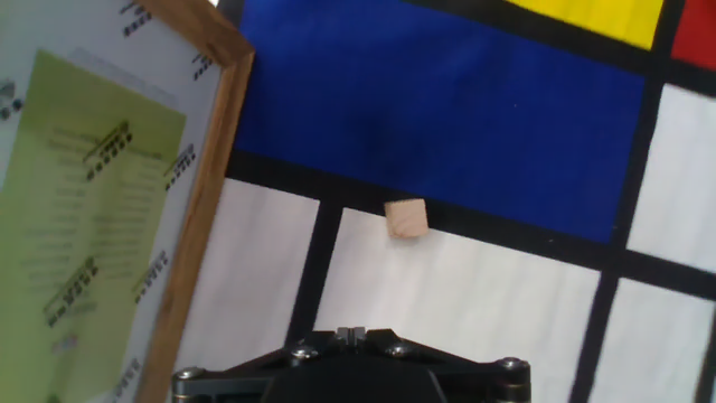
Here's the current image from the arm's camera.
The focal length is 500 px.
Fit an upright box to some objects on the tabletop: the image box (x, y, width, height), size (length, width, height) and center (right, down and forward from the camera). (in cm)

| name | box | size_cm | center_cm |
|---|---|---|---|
| small wooden cube | [385, 199, 43, 39] | [3.0, 3.0, 2.6] | [4.0, 1.4, 42.6] |

